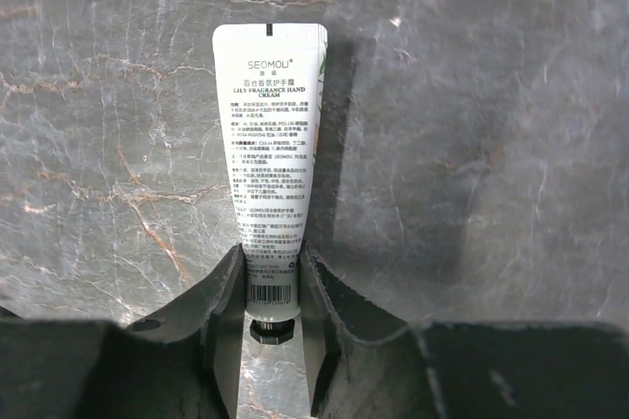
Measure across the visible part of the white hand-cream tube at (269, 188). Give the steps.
Actual size: about 10.4 cm
Edges: (269, 24), (269, 322)
Size in the image = 322 - 24 = 298 px
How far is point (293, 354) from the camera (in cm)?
16.3
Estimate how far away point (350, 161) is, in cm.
14.3
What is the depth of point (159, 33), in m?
0.165
